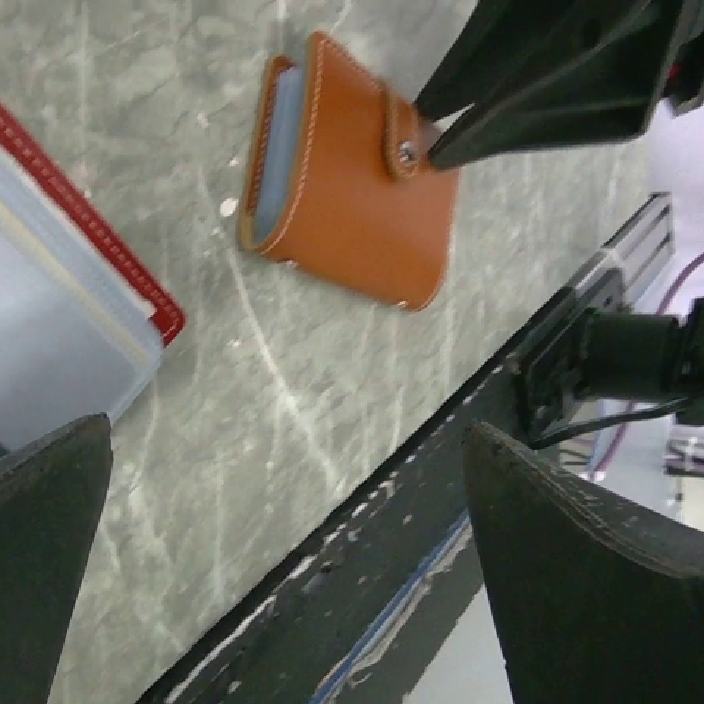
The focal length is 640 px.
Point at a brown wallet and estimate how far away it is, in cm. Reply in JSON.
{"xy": [361, 231], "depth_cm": 23.4}
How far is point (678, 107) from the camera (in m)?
0.23
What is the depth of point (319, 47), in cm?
21.0
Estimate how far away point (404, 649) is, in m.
0.31
